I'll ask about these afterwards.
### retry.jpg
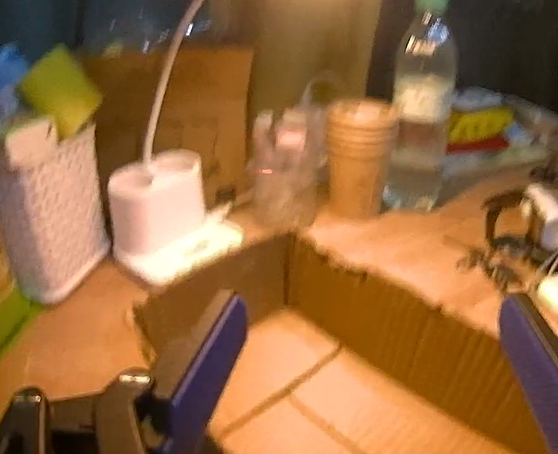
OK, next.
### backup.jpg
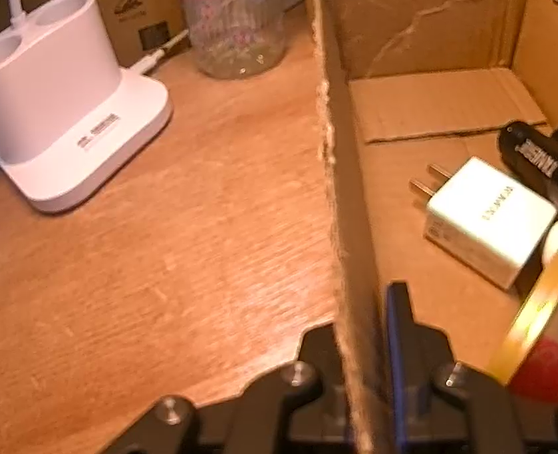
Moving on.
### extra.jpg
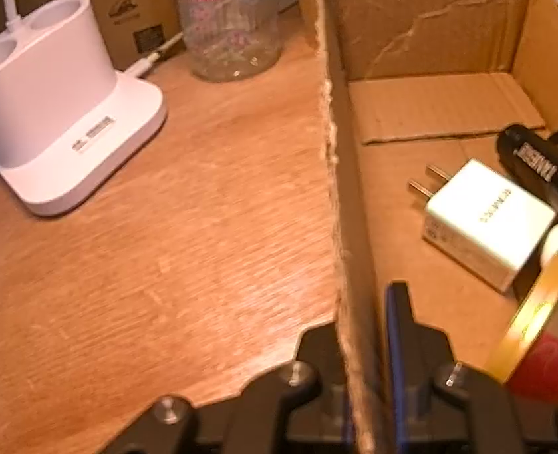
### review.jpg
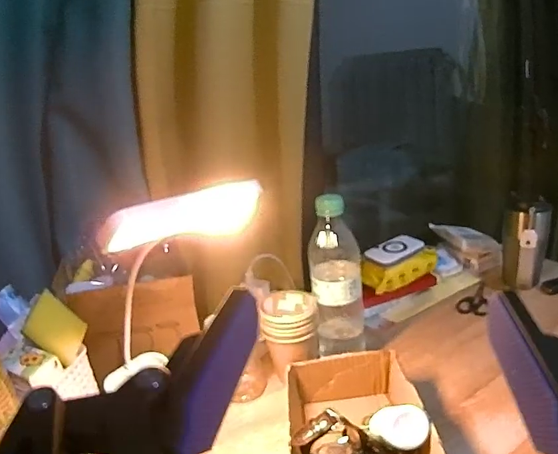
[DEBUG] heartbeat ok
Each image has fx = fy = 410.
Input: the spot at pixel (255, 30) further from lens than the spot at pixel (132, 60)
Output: Yes.
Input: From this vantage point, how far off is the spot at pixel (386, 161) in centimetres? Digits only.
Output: 88.4
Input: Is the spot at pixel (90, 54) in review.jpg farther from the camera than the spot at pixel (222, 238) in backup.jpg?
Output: Yes.
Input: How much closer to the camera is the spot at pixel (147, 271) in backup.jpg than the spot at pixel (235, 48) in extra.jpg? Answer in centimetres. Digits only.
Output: 5.7
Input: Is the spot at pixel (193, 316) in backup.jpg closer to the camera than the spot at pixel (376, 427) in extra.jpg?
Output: No.
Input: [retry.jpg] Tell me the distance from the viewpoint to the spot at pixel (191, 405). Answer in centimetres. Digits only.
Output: 8.3
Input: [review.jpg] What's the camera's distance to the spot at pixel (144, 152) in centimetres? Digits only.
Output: 51.4
